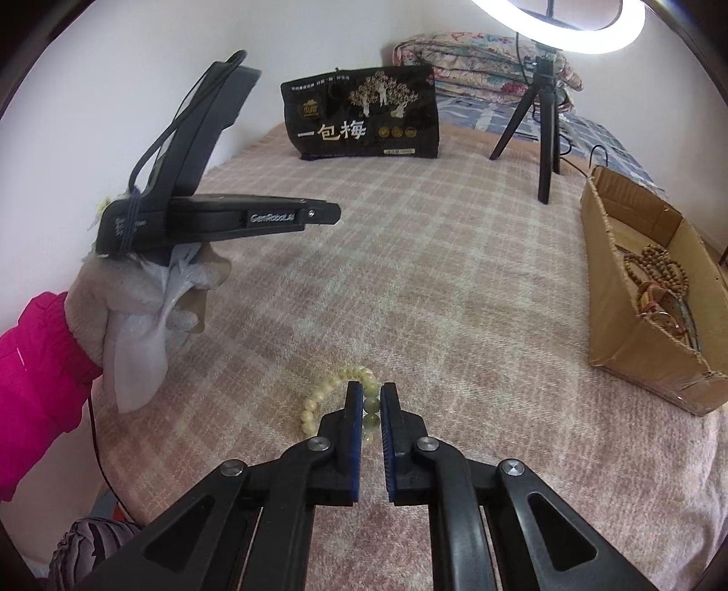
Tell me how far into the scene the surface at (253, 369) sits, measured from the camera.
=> 18.6 cm.
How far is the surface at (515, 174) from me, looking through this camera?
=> 31.8 cm.
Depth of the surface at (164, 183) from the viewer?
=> 9.4 cm.
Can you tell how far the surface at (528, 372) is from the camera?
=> 15.6 cm.
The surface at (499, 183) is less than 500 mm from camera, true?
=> Yes.
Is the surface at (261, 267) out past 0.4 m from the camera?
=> No.
